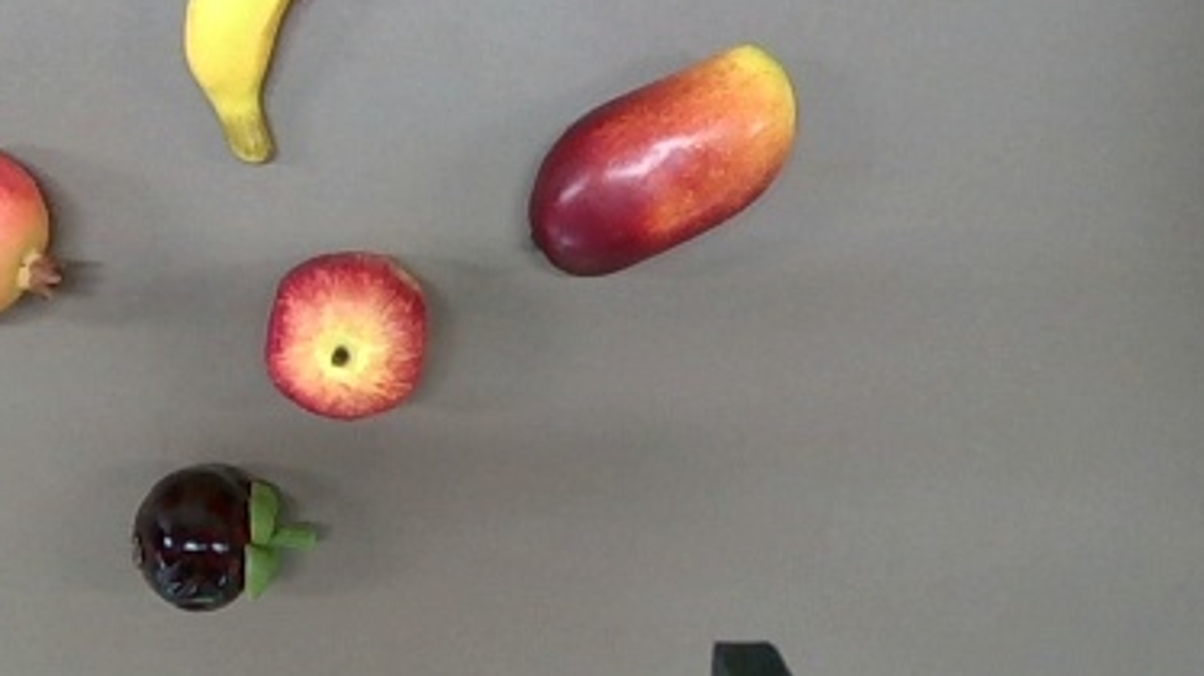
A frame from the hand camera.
I'd like to know the width of the apple at (346, 342). Answer: 6.4 centimetres
At what distance from the camera does the apple at (346, 342) appear? Answer: 49.7 centimetres
